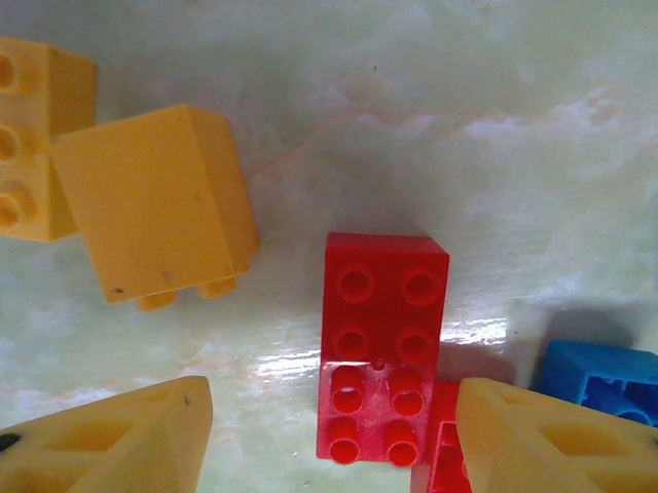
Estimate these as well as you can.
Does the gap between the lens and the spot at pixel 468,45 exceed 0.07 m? Yep
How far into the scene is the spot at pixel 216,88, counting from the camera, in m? 0.111 m
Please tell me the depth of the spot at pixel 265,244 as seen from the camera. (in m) 0.121 m
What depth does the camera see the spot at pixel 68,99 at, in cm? 10.1 cm
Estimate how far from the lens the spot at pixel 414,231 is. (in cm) 11.9 cm
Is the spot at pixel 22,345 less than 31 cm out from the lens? Yep
